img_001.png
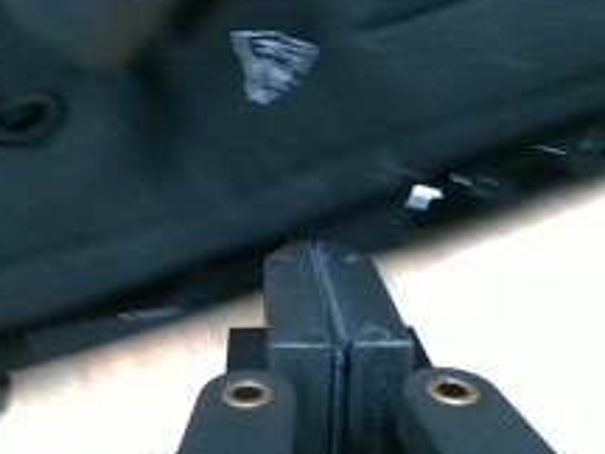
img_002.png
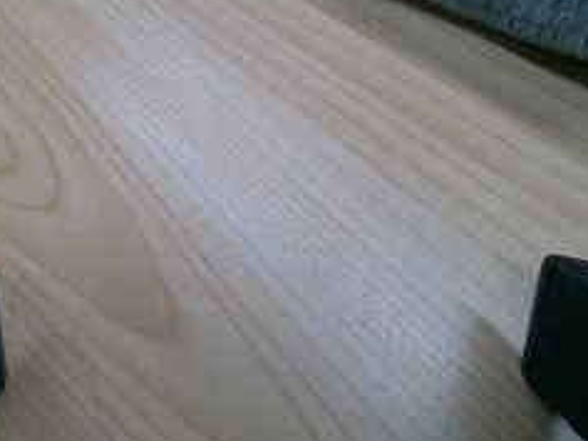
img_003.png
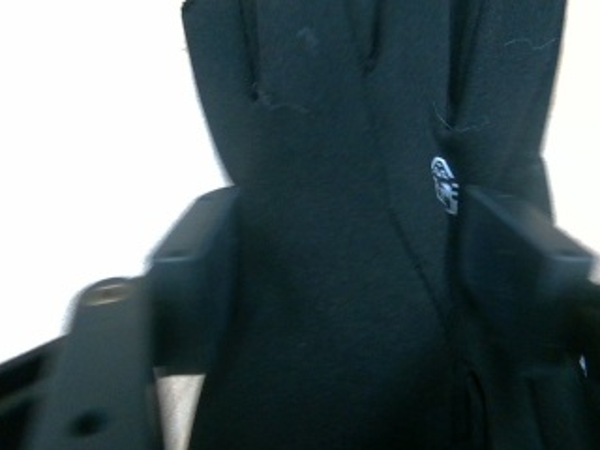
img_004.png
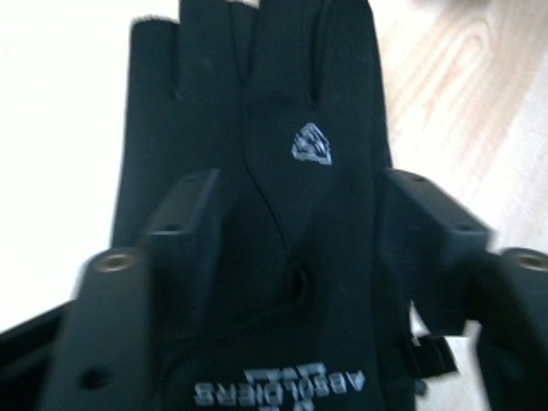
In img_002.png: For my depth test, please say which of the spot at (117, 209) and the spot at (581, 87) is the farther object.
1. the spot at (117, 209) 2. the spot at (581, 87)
2.
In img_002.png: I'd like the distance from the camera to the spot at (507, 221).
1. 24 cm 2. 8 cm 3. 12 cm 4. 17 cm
3.
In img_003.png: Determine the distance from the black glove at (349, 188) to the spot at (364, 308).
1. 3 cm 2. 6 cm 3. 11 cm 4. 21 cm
1.
